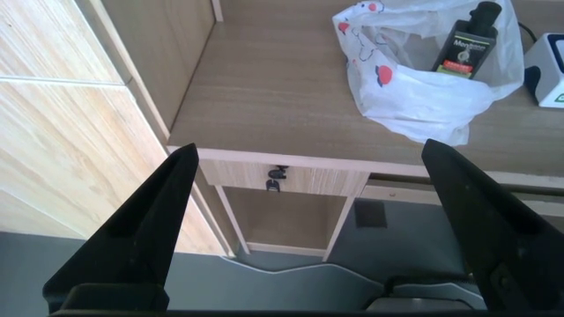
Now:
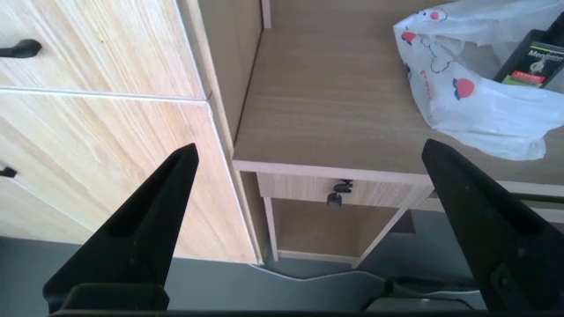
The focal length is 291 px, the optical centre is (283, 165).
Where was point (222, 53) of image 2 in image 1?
[142, 40]
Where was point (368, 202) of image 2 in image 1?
[311, 189]
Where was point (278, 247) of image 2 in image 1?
[247, 239]
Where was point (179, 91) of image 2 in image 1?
[97, 75]
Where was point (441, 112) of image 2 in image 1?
[369, 99]
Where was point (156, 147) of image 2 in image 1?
[93, 133]
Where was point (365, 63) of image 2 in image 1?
[309, 54]
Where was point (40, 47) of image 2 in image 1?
out of view
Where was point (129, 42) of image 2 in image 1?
[35, 26]
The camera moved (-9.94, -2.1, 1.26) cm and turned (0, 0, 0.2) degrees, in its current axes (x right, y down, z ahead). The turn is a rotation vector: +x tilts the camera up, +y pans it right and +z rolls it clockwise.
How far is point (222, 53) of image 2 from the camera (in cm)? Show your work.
Same point in image 1: (142, 40)
Lens distortion: small
Corrected for the turn = (142, 40) rotated by (0, 0, -0.2) degrees = (142, 40)
Disparity in x = 142 - 222 = -80 px
Pixels from centre = 142 - 283 = -141 px
Depth = (focal length · move right - pixels from centre · move ahead) / disparity = (291 · (-9.94) - (-141) · 1.26) / (-80) = (-2892.54 - (-177.66)) / (-80) = -2714.88 / (-80) = 33.9 cm
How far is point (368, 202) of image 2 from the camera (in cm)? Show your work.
Same point in image 1: (311, 189)
Lens distortion: small
Corrected for the turn = (311, 189) rotated by (0, 0, -0.2) degrees = (311, 189)
Disparity in x = 311 - 368 = -57 px
Pixels from centre = 311 - 283 = 28 px
Depth = (focal length · move right - pixels from centre · move ahead) / disparity = (291 · (-9.94) - 28 · 1.26) / (-57) = (-2892.54 - 35.28) / (-57) = -2927.82 / (-57) = 51.4 cm
